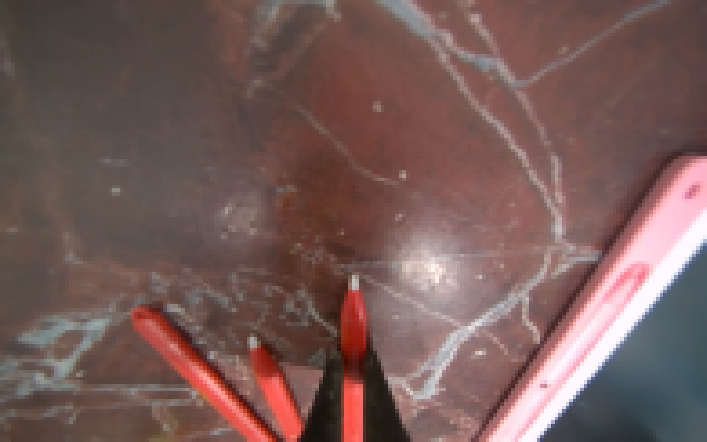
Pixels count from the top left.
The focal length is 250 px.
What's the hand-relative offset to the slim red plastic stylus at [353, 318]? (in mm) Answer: Right: 0 millimeters; up: 23 millimeters; back: 2 millimeters.
